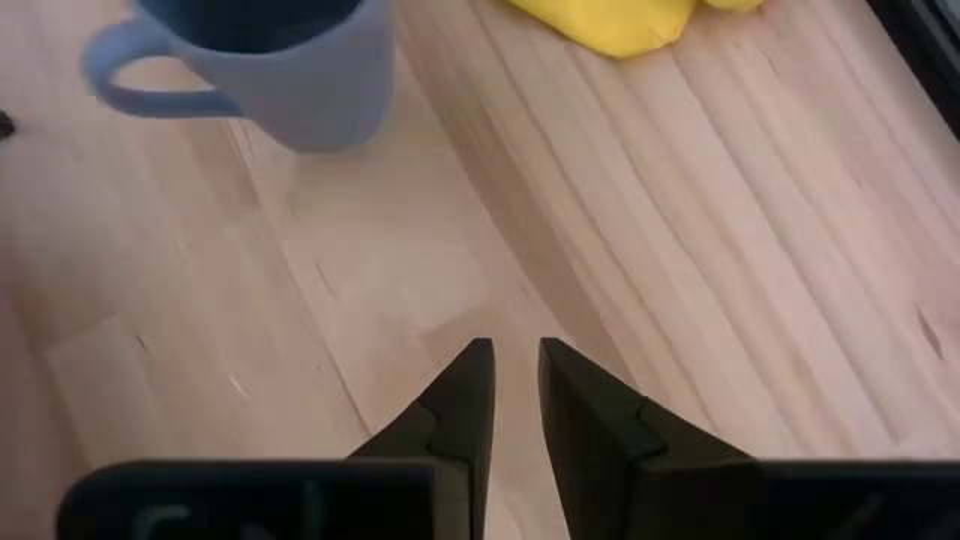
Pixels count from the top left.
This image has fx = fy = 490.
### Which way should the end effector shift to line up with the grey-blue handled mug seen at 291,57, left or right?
Confirmed: left.

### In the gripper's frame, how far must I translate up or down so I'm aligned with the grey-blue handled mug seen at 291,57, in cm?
Shift 6.6 centimeters up.

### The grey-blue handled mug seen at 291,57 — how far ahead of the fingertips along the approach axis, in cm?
Still 7.9 centimeters.

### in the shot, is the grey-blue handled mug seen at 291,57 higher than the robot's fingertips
Yes.

